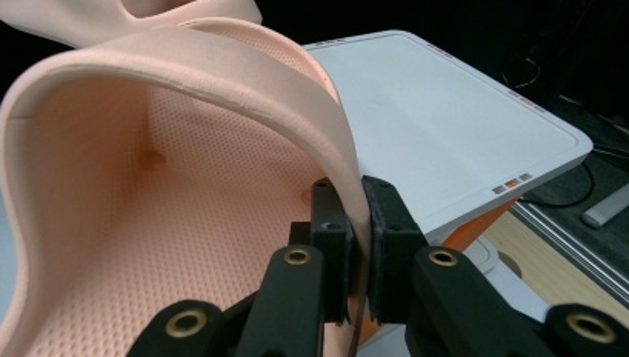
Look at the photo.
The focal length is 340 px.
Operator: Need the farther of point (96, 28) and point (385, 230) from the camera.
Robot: point (96, 28)
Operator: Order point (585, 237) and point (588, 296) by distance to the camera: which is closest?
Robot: point (588, 296)
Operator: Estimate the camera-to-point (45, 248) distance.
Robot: 97 mm
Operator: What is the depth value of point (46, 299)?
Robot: 101 mm
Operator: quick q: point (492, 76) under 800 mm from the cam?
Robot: no
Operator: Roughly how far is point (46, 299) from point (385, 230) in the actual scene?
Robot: 104 mm
